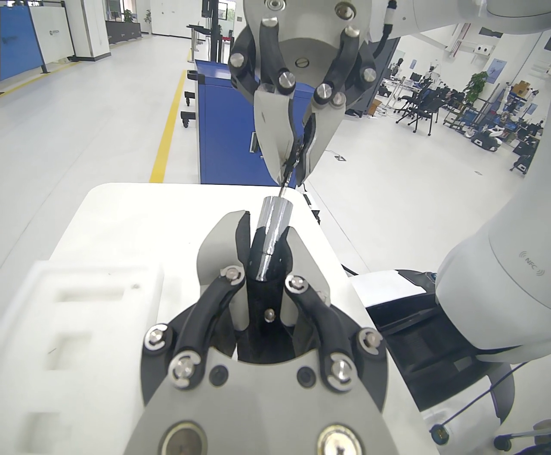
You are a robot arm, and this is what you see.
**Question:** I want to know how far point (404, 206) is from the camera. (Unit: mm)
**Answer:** Approximately 2105 millimeters

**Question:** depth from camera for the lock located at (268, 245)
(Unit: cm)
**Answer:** Approximately 10.9 centimeters

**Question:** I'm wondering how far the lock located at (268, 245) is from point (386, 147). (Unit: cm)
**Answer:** Approximately 403.8 centimeters

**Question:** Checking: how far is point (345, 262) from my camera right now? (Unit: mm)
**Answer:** Approximately 1410 millimeters

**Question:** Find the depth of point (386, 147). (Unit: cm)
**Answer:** Approximately 331.3 centimeters

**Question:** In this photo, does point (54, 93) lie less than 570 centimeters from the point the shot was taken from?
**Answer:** Yes

